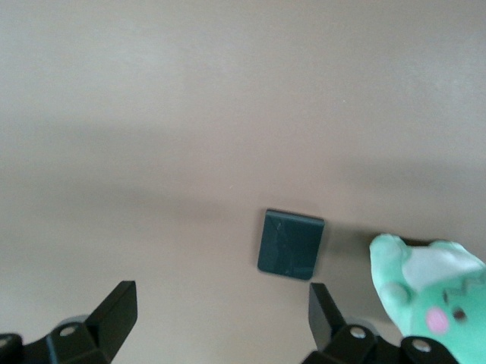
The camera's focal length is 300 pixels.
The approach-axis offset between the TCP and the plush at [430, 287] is 6.7 cm.
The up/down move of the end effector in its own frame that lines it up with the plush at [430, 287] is 3.3 cm down.
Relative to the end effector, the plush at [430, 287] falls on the right.
